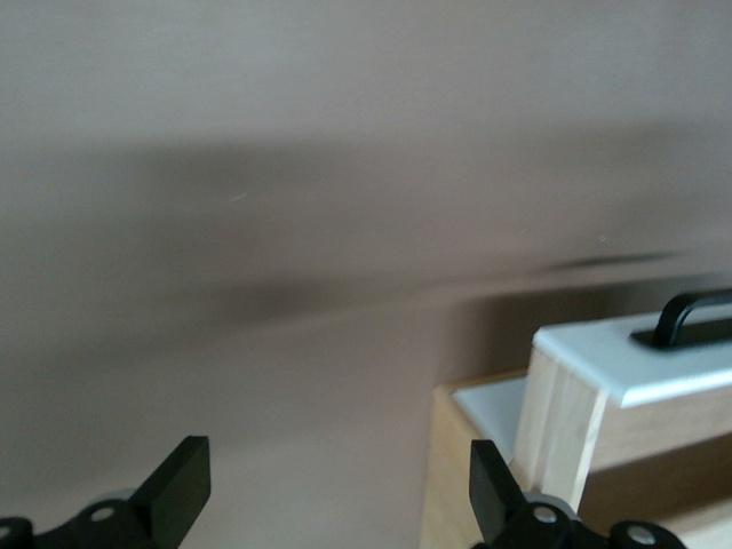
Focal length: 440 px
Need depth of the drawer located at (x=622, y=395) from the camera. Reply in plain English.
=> It's roughly 25.8 cm from the lens.
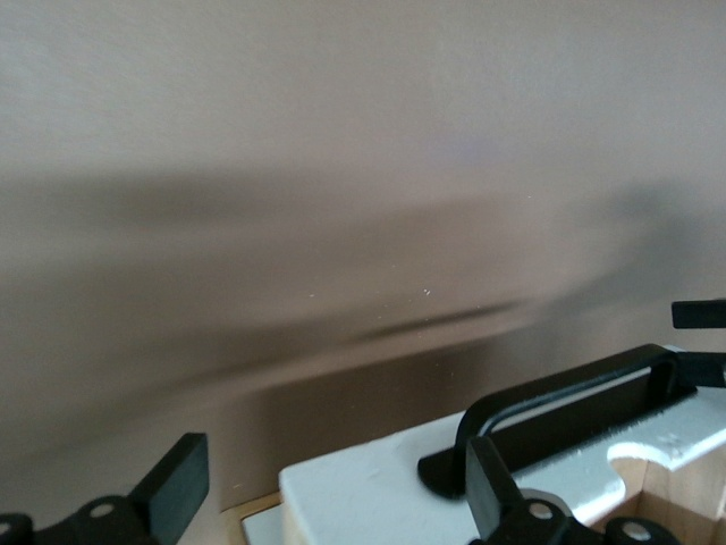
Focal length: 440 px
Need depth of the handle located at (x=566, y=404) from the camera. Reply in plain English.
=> It's roughly 25.1 cm from the lens.
